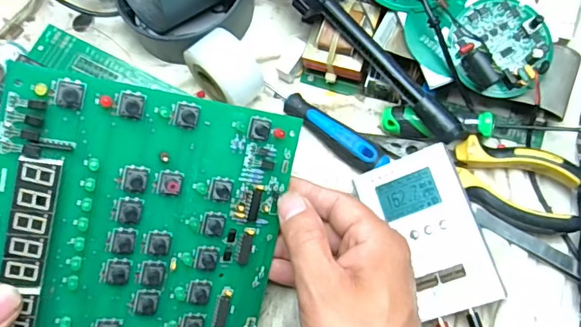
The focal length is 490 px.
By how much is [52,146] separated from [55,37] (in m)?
0.165

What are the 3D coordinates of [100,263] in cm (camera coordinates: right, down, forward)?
(-10.5, 5.5, 27.9)

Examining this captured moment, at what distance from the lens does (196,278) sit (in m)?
0.303

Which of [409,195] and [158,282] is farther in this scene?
[409,195]

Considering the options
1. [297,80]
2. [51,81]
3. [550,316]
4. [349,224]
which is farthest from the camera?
[297,80]

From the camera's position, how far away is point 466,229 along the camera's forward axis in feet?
1.002

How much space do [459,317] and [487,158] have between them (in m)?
0.107

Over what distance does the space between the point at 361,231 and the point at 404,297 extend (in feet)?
0.135

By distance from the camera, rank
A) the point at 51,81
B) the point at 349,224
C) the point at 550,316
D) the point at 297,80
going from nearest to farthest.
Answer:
the point at 51,81 < the point at 349,224 < the point at 550,316 < the point at 297,80

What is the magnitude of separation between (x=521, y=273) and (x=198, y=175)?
220 millimetres

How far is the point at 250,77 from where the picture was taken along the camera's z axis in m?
0.371

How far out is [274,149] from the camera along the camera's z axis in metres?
0.302

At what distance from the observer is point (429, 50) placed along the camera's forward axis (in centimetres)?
34.8

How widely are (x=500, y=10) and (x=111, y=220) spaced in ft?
0.958

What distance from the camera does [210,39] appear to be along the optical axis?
0.363 m

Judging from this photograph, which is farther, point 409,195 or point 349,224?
point 409,195

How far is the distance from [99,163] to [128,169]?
15mm

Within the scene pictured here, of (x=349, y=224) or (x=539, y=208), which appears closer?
(x=349, y=224)

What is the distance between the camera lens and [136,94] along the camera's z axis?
0.265 metres

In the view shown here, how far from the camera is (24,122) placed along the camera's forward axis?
0.246 meters

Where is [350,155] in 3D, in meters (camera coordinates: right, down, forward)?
(0.044, -0.006, 0.359)

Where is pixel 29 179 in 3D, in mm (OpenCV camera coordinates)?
(-129, 8, 247)

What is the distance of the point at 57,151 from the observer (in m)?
0.257
